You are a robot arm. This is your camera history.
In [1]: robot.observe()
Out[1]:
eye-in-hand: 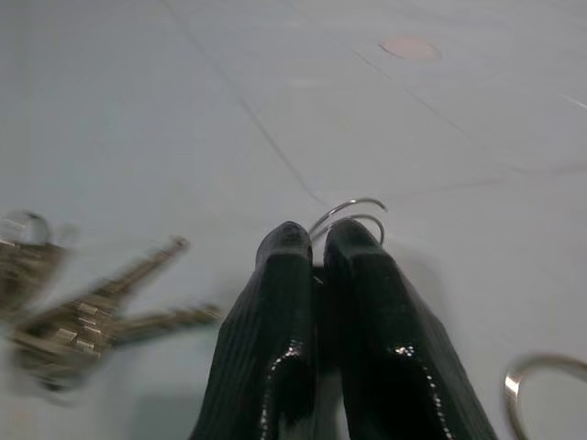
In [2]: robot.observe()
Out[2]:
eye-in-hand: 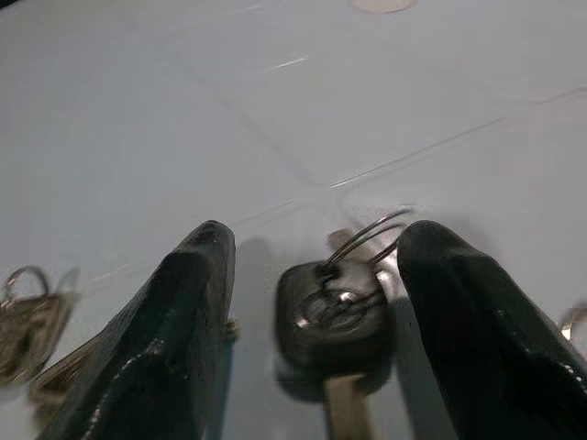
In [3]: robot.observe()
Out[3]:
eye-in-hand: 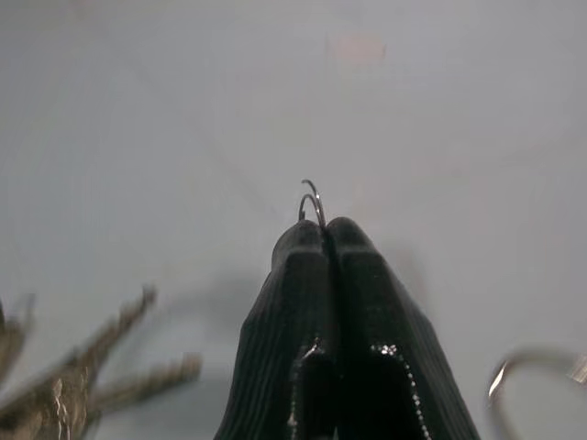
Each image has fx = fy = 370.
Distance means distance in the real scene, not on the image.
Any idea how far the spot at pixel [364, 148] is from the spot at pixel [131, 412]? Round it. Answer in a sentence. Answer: The spot at pixel [364, 148] and the spot at pixel [131, 412] sit about 14 centimeters from each other.
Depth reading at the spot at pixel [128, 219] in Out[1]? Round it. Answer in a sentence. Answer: Measured from the camera, the spot at pixel [128, 219] in Out[1] is 13 centimeters away.
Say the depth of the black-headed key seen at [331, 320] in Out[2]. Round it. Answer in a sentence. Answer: Measured from the camera, the black-headed key seen at [331, 320] in Out[2] is 9 centimeters away.
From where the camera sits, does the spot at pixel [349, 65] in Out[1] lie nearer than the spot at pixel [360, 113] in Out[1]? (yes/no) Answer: no
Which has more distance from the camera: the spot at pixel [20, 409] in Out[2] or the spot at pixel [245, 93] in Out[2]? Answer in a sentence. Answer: Comparing the spot at pixel [20, 409] in Out[2] and the spot at pixel [245, 93] in Out[2], the more distant object is the spot at pixel [245, 93] in Out[2].
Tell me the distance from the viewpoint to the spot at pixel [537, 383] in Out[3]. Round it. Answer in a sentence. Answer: The depth of the spot at pixel [537, 383] in Out[3] is 10 centimeters.
